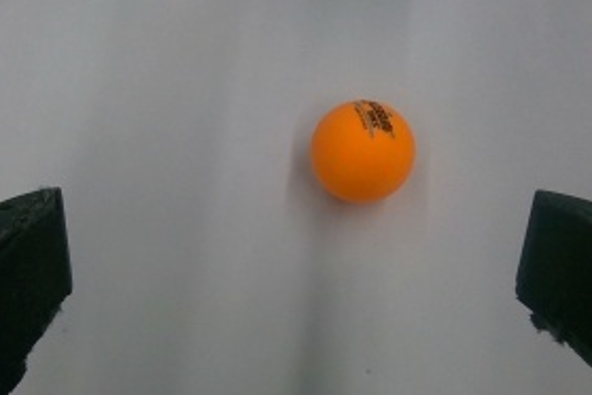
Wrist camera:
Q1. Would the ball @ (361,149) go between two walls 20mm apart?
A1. Nope

